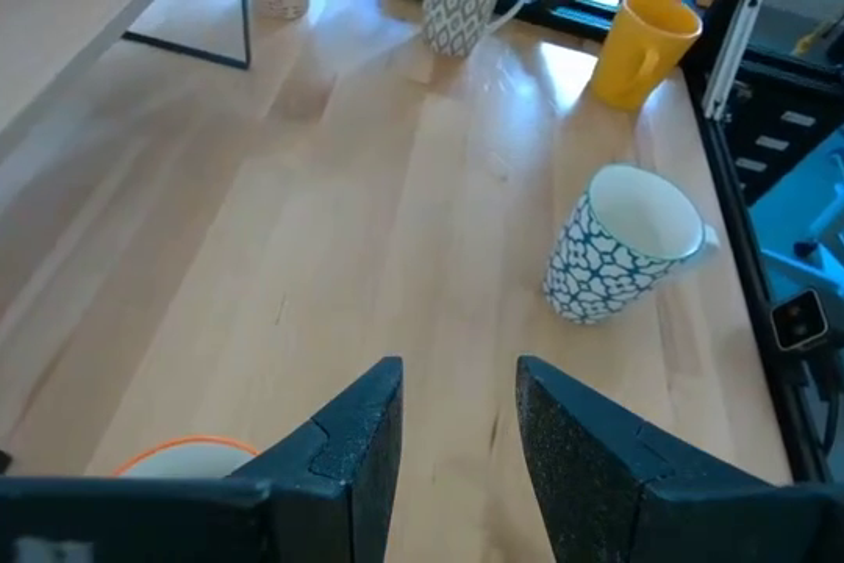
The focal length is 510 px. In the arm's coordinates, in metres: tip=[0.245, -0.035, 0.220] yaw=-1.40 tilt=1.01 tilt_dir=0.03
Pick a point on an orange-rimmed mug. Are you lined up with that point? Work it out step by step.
Orange-rimmed mug: at (193, 455)
Where the gripper would land if lowered straight down: (344, 555)
Error right in the picture: about -0.076 m
Error up in the picture: about 0.019 m
Picture right, in the arm's axes = (cos(yaw), sin(yaw)) = (cos(-1.40), sin(-1.40)) = (0.170, -0.985)
Picture up, in the arm's axes = (-sin(yaw), cos(yaw)) = (0.985, 0.170)
Move = error right * picture right + error up * picture up = -0.076 * (0.170, -0.985) + 0.019 * (0.985, 0.170) = (0.006, 0.078) m
New position = tip + move = (0.245, -0.035) + (0.006, 0.078) = (0.251, 0.043) m
Length of the move = sqrt(0.006^2 + 0.078^2) = 0.078 m
Lined up (within 0.02 m)? 0.078 >= 0.02, so no
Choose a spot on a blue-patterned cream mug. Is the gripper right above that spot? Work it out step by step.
Blue-patterned cream mug: at (630, 197)
Where the gripper would land if lowered straight down: (344, 555)
Error right in the picture: about 0.182 m
Error up in the picture: about 0.224 m
Picture right, in the arm's axes = (cos(yaw), sin(yaw)) = (cos(-1.40), sin(-1.40)) = (0.170, -0.985)
Picture up, in the arm's axes = (-sin(yaw), cos(yaw)) = (0.985, 0.170)
Move = error right * picture right + error up * picture up = 0.182 * (0.170, -0.985) + 0.224 * (0.985, 0.170) = (0.252, -0.141) m
New position = tip + move = (0.245, -0.035) + (0.252, -0.141) = (0.497, -0.176) m
Length of the move = sqrt(0.252^2 + (-0.141)^2) = 0.289 m
Lined up (within 0.02 m)? 0.289 >= 0.02, so no
